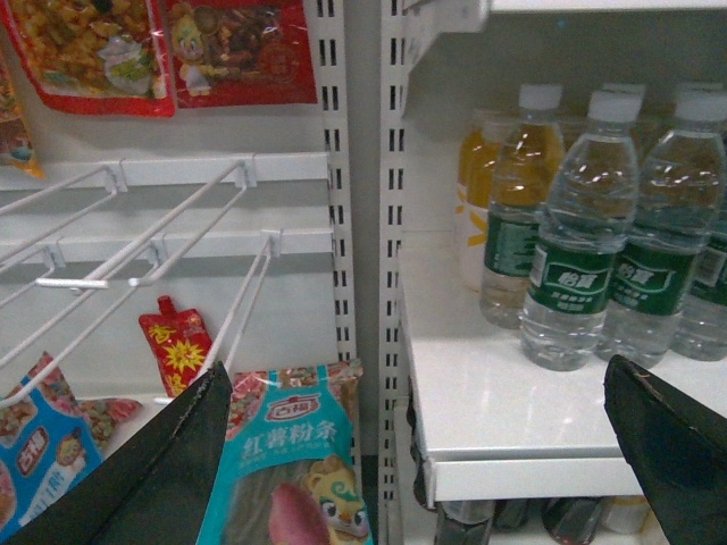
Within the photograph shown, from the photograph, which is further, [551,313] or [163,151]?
[163,151]

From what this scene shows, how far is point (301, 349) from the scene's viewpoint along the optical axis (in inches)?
27.96

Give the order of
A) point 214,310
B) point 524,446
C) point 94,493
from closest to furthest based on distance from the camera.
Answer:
point 94,493
point 524,446
point 214,310

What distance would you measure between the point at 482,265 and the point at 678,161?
0.207m

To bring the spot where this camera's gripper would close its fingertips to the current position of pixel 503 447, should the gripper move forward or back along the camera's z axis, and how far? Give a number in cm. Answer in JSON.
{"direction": "forward", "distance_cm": 23.1}

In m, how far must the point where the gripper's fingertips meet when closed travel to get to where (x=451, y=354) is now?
0.334

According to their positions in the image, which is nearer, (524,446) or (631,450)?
(631,450)

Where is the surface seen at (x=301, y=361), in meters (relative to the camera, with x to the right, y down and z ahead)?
(-0.113, 0.126, 0.721)

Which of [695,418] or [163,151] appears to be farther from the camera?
[163,151]

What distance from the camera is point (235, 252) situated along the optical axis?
0.588 metres

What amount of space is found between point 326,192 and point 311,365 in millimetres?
285

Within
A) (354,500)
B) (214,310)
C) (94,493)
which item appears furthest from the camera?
(214,310)

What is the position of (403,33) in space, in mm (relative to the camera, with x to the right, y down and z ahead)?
(33, -272, 499)

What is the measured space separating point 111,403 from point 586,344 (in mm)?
623

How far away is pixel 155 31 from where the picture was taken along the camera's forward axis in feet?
1.477

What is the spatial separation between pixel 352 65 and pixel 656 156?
0.344 metres

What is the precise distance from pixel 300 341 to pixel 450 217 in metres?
0.292

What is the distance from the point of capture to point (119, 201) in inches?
22.12

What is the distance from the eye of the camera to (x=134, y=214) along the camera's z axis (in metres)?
0.572

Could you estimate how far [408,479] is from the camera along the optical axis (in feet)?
2.143

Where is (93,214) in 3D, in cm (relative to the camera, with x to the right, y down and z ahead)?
(-35.0, -8.5, 57.1)

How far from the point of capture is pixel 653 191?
1.101 ft

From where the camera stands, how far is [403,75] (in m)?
0.509

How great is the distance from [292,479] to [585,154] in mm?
454

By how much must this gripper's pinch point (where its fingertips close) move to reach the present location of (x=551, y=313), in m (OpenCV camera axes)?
(0.137, 0.004, 0.275)

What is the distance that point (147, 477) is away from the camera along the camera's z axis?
6.8 cm

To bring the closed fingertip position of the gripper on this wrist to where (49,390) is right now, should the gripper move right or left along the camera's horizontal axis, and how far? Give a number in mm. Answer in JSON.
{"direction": "left", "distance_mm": 328}
